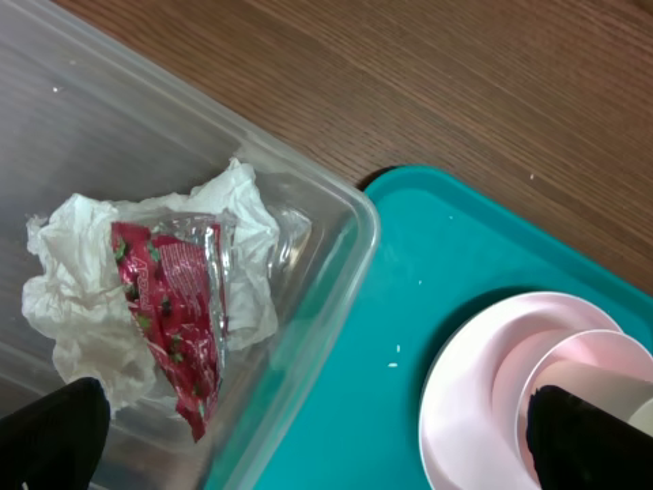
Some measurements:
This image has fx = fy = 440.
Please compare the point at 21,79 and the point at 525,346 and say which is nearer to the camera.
the point at 21,79
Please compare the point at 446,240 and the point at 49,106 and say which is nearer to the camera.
the point at 49,106
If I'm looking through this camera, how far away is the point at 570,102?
~34.5 centimetres
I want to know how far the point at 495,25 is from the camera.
~33.0 centimetres
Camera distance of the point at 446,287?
~32.7 centimetres
